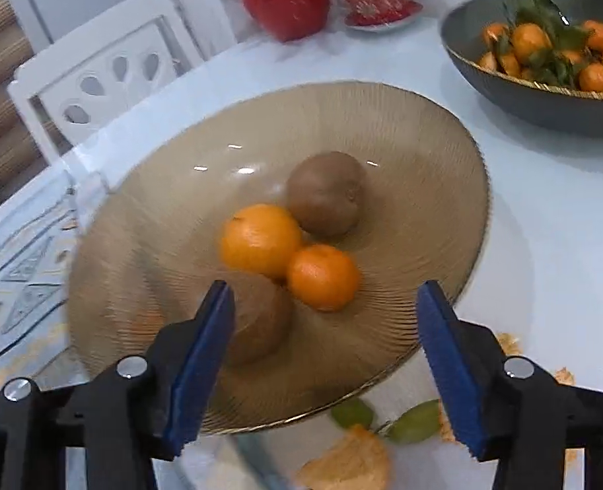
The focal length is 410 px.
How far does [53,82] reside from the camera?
61.9 centimetres

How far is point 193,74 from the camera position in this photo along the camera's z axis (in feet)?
2.125

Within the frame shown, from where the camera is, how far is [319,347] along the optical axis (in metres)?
0.235

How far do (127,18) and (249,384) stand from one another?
0.722 m

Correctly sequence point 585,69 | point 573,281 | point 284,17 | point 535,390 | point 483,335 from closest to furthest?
point 535,390
point 483,335
point 573,281
point 585,69
point 284,17

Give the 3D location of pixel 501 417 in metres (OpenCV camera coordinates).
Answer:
(0.036, 0.033, 0.064)

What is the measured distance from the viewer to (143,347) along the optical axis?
247 mm

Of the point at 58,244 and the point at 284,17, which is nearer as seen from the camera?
the point at 58,244

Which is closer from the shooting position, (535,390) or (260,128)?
(535,390)

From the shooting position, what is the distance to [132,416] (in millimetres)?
68

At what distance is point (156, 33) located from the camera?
683 mm

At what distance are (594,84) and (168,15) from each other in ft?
2.411

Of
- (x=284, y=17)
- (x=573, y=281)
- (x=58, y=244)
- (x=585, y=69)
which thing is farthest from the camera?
(x=284, y=17)

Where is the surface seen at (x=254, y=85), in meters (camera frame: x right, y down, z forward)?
(-0.067, -0.218, 0.531)

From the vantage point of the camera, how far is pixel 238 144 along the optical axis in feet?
1.088

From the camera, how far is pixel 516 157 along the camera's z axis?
290 mm

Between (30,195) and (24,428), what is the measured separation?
24.29 inches

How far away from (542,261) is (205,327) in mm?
215

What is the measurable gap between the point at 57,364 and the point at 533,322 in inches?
13.18

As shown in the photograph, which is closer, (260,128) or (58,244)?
(260,128)

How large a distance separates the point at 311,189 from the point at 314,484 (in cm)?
17.9

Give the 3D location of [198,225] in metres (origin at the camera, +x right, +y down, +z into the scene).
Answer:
(-0.084, -0.015, 0.326)

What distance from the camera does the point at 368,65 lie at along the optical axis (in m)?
0.473
